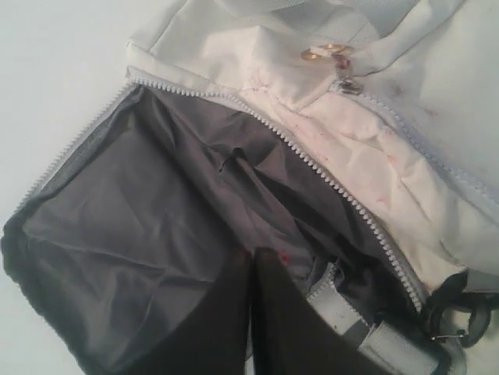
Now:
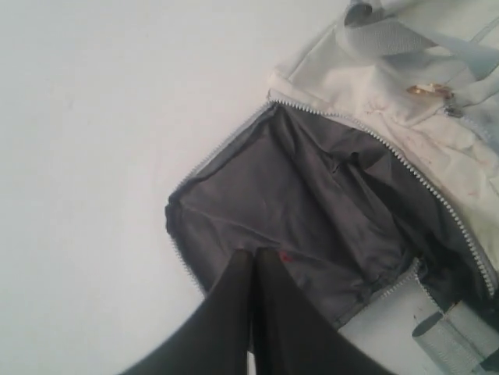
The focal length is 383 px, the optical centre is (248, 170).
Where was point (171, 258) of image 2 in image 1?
[27, 302]
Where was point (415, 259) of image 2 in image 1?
[330, 265]
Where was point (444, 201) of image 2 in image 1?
[352, 201]
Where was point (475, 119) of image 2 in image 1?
[378, 94]
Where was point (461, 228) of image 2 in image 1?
[373, 231]
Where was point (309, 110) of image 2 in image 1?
[180, 92]
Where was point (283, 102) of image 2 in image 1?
[145, 83]
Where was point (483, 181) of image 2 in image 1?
[392, 180]
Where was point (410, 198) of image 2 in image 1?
[311, 199]
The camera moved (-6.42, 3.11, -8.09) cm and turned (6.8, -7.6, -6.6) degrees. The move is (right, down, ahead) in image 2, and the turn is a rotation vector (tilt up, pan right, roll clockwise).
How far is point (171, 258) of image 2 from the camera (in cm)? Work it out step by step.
Match in image 1: (27, 302)
Lens distortion: small
Corrected for the turn = (27, 302) rotated by (-6.8, 7.6, 6.6) degrees = (67, 321)
Parallax in x = 67 - 171 = -104 px
Pixels from centre = 67 - 248 = -181 px
Depth = (focal length * move right - pixels from centre * move ahead) / parallax = (383 * (-6.42) - (-181) * (-8.09)) / (-104) = (-2458.86 - 1464.29) / (-104) = -3923.15 / (-104) = 37.7 cm
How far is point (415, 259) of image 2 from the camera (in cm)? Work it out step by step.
Match in image 1: (330, 265)
Lens distortion: small
Corrected for the turn = (330, 265) rotated by (-6.8, 7.6, 6.6) degrees = (374, 332)
Parallax in y = 332 - 259 = 73 px
Pixels from centre = 332 - 170 = 162 px
Depth = (focal length * move down - pixels from centre * move ahead) / parallax = (383 * 3.11 - 162 * (-8.09)) / 73 = (1191.13 - (-1310.58)) / 73 = 2501.71 / 73 = 34.3 cm
